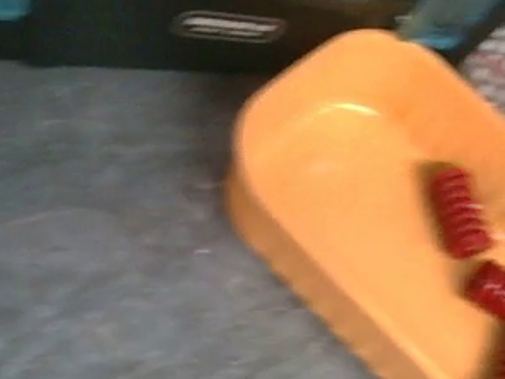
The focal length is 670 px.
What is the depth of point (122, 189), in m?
0.37
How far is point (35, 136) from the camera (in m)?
0.37
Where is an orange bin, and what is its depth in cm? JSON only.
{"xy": [339, 138], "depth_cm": 43.8}
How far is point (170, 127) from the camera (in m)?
0.40
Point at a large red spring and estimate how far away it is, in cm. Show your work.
Location: (464, 235)
Edges: (442, 167), (472, 254)
Span in the image = √((472 - 442)² + (254 - 167)²) = 92 px
Real span ≈ 5.9 cm
Depth = focal length × real span / span in the image = 670 × 5.9 / 92 = 43.0 cm
